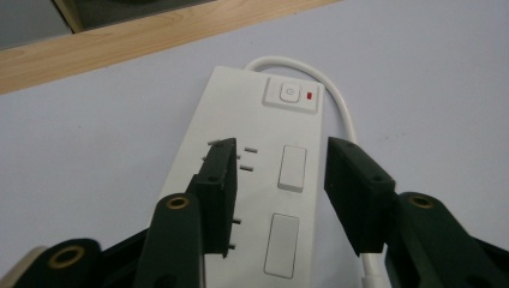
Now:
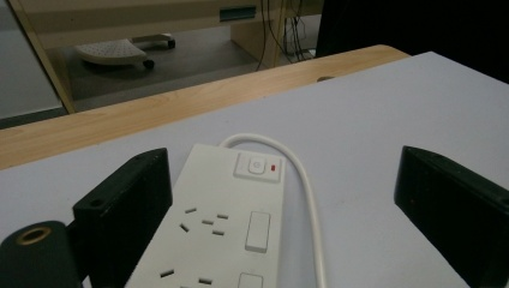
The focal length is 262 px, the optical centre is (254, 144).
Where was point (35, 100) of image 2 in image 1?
[44, 26]
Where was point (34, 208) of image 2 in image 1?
[44, 135]
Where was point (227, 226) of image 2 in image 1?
[256, 161]
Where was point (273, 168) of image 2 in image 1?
[309, 96]
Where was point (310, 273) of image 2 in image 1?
hidden
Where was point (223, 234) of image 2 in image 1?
[252, 170]
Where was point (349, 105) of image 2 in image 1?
[399, 24]
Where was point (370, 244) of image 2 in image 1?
[417, 186]
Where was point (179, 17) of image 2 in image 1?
out of view
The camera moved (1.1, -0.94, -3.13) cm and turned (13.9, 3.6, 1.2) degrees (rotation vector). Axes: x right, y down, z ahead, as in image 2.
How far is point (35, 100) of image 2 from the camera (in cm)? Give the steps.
Same point in image 1: (44, 26)
Lens distortion: small
With the camera's turn undone = (44, 26) rotated by (-13.9, -3.6, -1.2) degrees = (31, 96)
Shift in x = 31 − 35 = -4 px, too small to triangulate
Depth by eye ≈ 113.1 cm
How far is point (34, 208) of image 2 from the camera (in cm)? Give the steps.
Same point in image 1: (44, 135)
Lens distortion: small
With the camera's turn undone = (44, 135) rotated by (-13.9, -3.6, -1.2) degrees = (10, 206)
Shift in x = 10 − 34 = -24 px
Pixels from centre = 10 − 254 = -244 px
Depth = (focal length × move right − pixels from centre × move ahead) / shift = (262 × 1.1 − (-244) × (-3.13)) / (-24) = (288.2 − 763.72) / (-24) = -475.52 / (-24) = 19.8 cm
